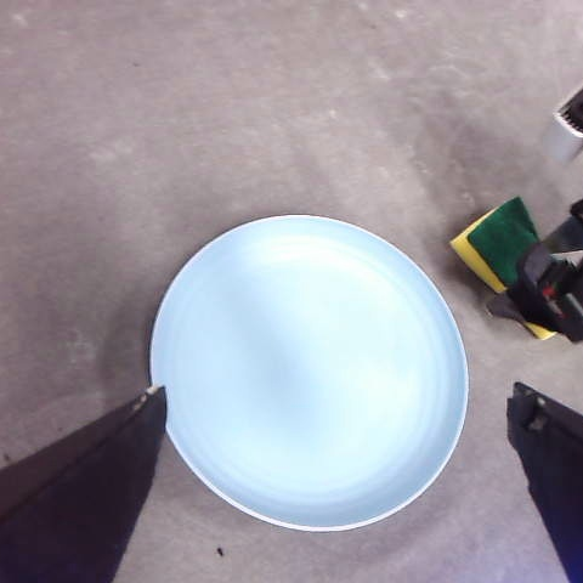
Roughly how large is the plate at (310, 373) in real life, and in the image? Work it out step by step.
Physical size ≈ 20.3 cm
Opposite edges: (151, 373), (467, 373)
Size in pixels = 467 - 151 = 316 px
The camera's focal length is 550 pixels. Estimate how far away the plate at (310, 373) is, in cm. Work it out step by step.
Depth = focal length · physical size / size in pixels = 550 · 20.3 / 316 = 35.3 cm
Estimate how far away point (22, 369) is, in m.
0.316
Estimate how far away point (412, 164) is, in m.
0.472
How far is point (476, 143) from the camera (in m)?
0.505
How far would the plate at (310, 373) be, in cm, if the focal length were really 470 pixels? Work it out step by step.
Depth = focal length · physical size / size in pixels = 470 · 20.3 / 316 = 30.2 cm
